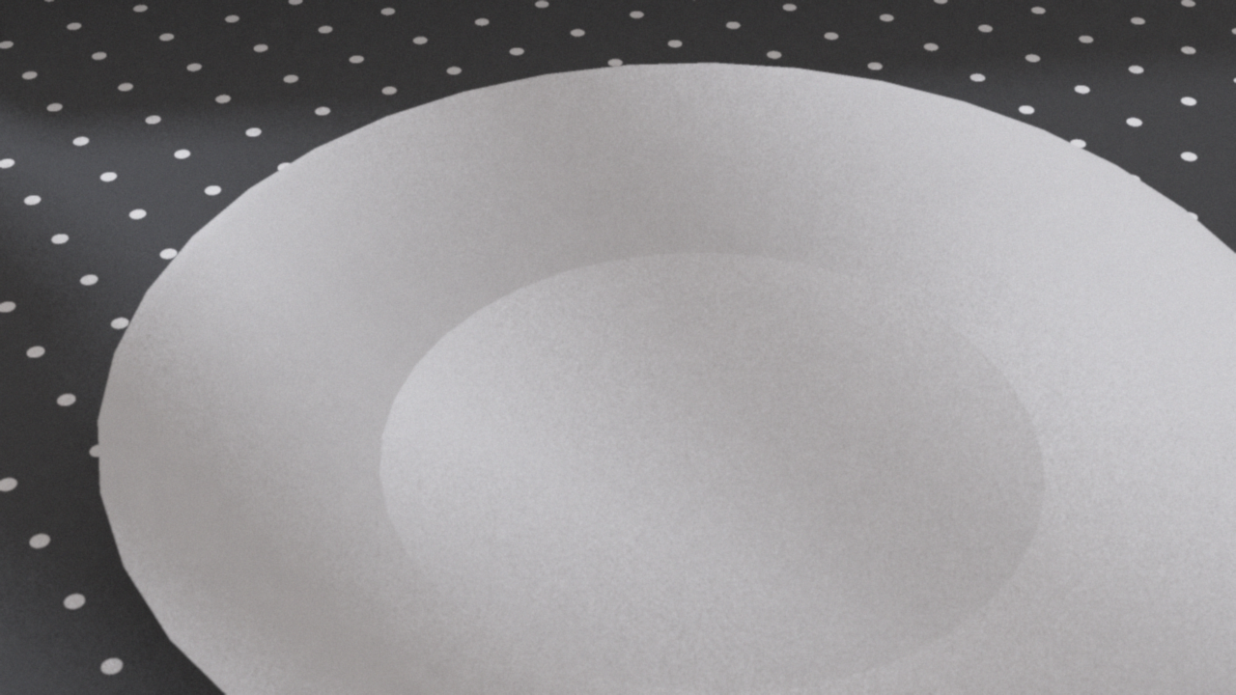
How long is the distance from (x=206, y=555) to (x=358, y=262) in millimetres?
68

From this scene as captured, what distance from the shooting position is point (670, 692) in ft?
0.781

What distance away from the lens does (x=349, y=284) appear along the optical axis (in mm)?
293

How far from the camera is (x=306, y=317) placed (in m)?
0.286

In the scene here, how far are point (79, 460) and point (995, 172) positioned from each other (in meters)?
0.146

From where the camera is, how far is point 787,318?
0.298 m

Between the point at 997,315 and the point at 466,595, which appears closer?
the point at 466,595

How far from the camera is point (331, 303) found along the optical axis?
0.290 meters

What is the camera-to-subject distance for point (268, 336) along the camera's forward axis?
0.281 metres

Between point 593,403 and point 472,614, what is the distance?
4.4 centimetres

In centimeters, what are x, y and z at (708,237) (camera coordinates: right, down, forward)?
(1.4, -1.7, 31.2)

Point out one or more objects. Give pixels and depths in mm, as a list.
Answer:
- plate [688, 405]: 281 mm

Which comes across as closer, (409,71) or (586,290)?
(586,290)

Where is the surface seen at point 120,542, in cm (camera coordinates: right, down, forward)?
(-6.1, 2.4, 23.9)

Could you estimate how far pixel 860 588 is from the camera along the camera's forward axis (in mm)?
253

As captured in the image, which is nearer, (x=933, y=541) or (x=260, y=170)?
(x=933, y=541)

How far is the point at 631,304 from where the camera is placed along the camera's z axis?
0.986 feet

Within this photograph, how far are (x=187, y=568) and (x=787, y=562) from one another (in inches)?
3.02
